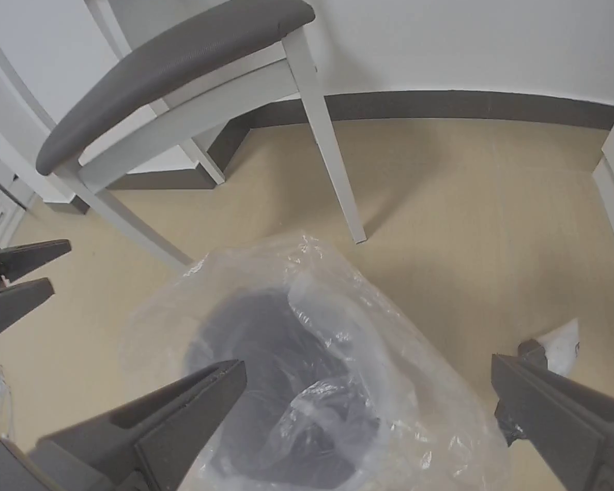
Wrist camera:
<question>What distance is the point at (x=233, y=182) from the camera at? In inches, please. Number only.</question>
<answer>31.6</answer>
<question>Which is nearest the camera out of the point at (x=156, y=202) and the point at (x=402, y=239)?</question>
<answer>point at (x=402, y=239)</answer>
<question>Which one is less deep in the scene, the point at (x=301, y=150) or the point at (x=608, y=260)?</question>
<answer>point at (x=608, y=260)</answer>
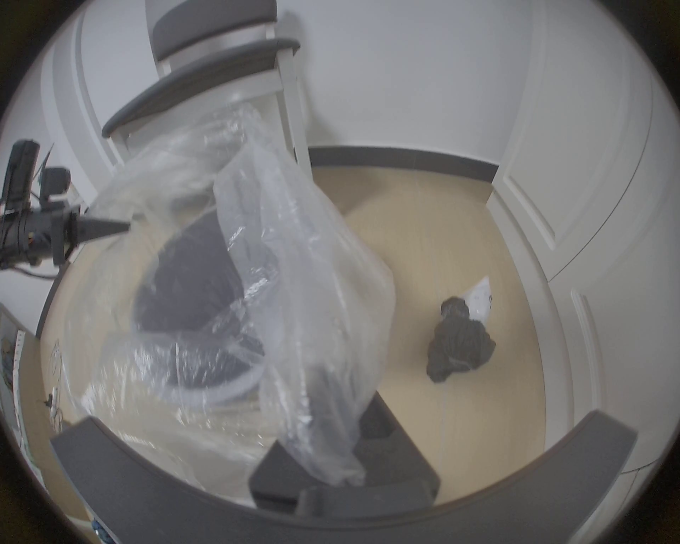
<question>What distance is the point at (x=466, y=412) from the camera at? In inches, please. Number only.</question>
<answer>9.3</answer>
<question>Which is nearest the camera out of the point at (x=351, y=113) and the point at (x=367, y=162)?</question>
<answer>point at (x=351, y=113)</answer>
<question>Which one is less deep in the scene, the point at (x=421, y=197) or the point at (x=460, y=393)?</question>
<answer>point at (x=460, y=393)</answer>
